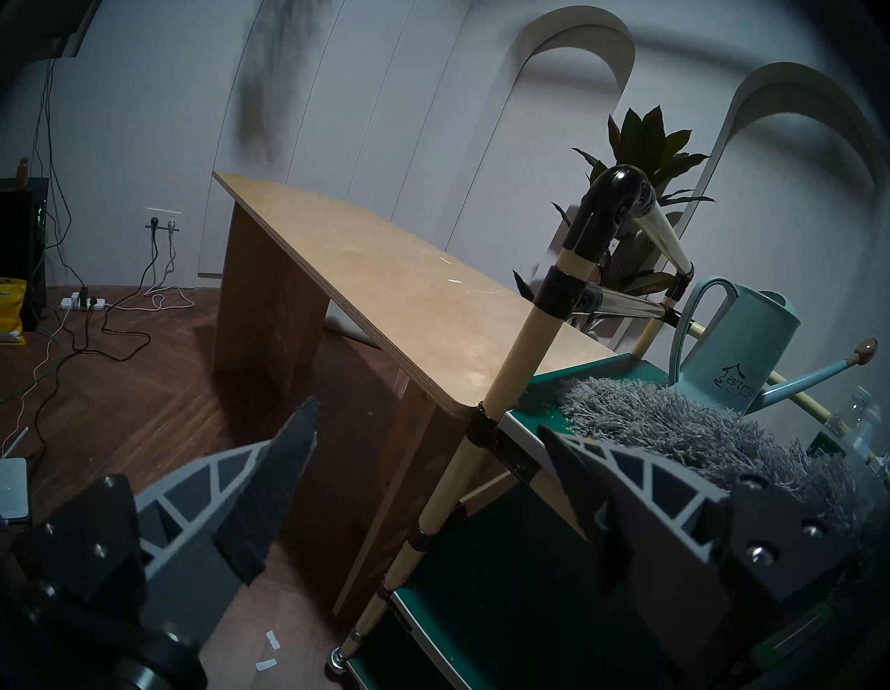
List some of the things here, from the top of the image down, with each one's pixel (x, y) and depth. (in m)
1. green potted plant: [644, 144], 1.088 m
2. white wall outlet: [168, 219], 1.499 m
3. light blue watering can: [729, 367], 0.401 m

